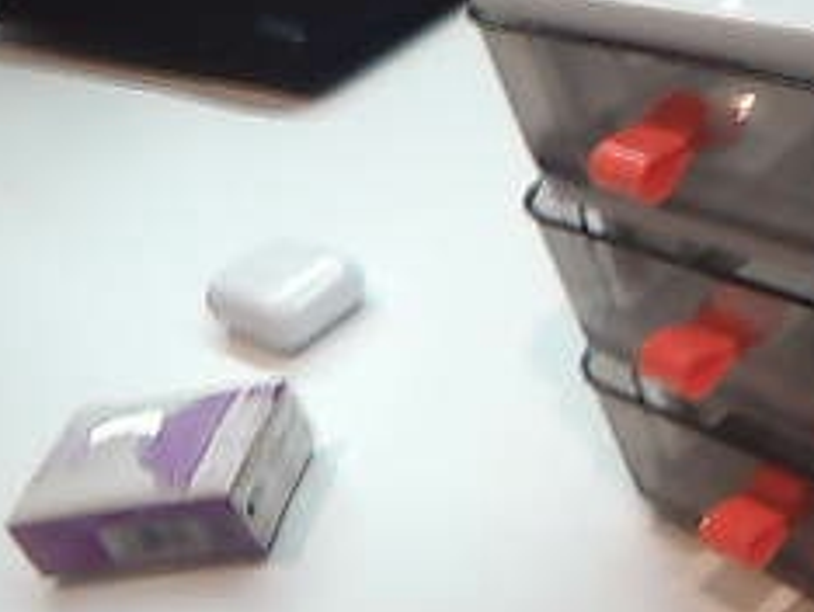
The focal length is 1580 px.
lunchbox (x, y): Not in frame.
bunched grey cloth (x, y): Not found.
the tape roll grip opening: No tape roll visible.
